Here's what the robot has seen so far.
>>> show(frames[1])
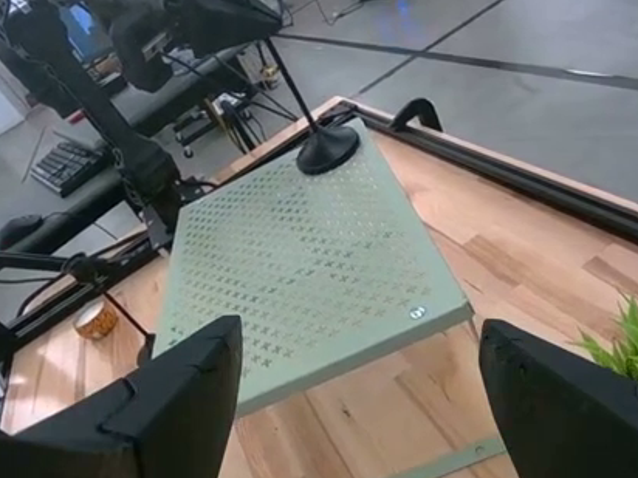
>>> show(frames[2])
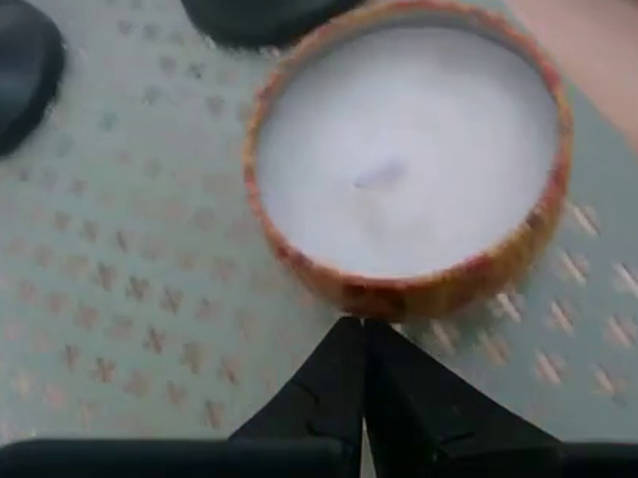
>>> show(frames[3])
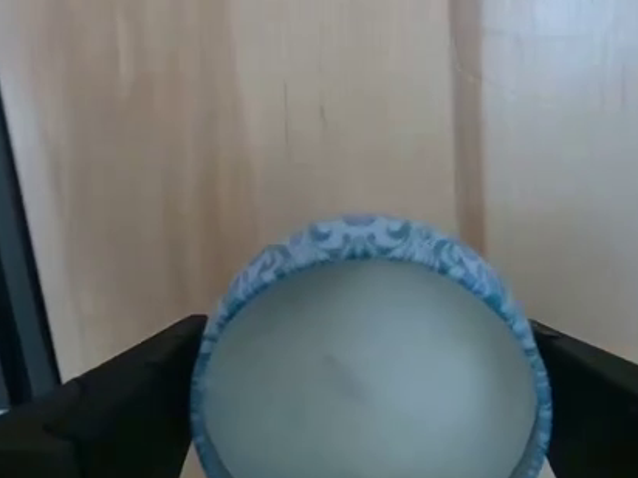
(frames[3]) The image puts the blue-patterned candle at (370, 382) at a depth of 3.3 in.
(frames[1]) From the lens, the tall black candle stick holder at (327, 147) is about 19.6 in away.
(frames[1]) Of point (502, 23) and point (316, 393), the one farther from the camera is point (502, 23).
